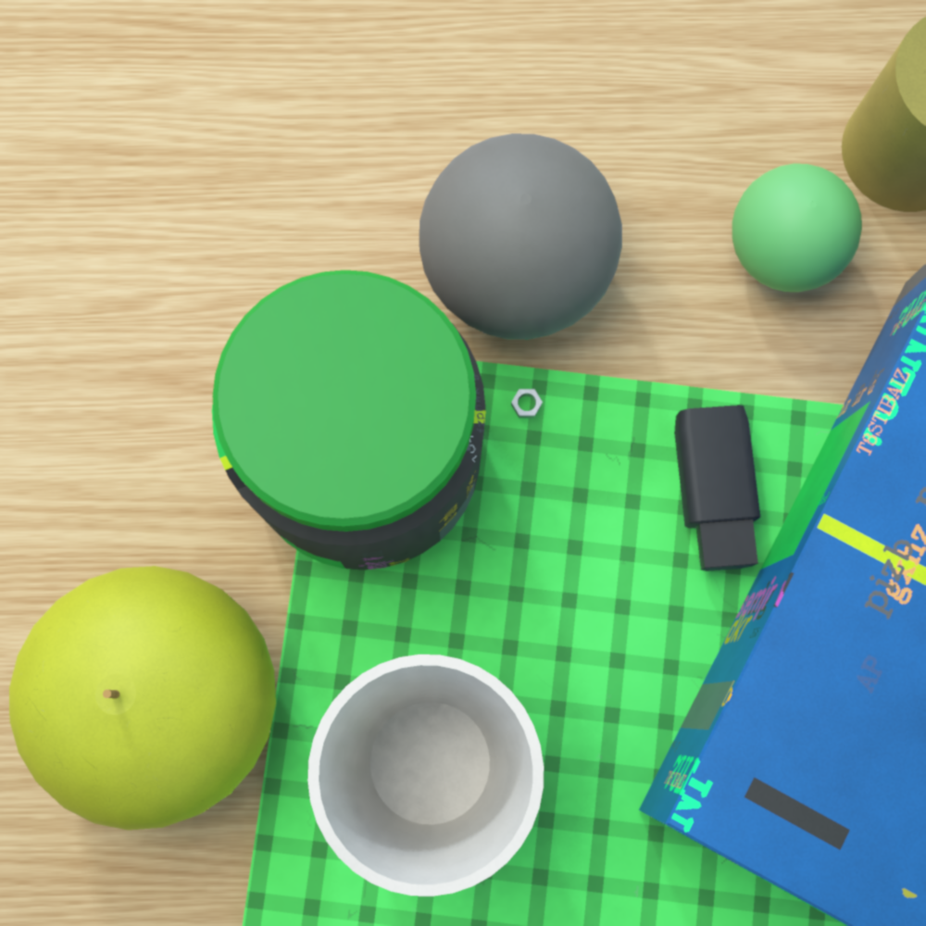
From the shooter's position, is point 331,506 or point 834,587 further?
point 834,587

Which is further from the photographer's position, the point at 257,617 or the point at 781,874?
the point at 257,617

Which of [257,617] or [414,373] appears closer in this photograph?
[414,373]

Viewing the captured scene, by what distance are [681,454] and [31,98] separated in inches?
11.06

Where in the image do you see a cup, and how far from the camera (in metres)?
[425,775], 0.456 metres

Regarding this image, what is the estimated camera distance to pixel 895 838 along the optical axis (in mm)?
400

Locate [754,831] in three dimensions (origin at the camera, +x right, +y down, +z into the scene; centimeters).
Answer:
(8.8, 11.1, 40.0)

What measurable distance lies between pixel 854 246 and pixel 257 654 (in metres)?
0.248

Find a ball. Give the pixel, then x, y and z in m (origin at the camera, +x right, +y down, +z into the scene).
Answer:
(796, 228), at (0.115, -0.081, 0.454)

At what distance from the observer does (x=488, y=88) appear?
509 mm

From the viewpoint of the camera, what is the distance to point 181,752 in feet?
1.291

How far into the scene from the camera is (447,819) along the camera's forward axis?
45.3 cm

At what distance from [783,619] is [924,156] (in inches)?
6.77

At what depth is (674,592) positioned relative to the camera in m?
0.472

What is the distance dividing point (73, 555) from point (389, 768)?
13.6 cm

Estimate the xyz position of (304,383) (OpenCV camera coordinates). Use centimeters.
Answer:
(-4.6, -2.3, 38.6)

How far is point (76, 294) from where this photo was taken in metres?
0.493

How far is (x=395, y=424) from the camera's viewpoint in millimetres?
384

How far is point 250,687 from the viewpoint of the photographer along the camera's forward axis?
1.346ft
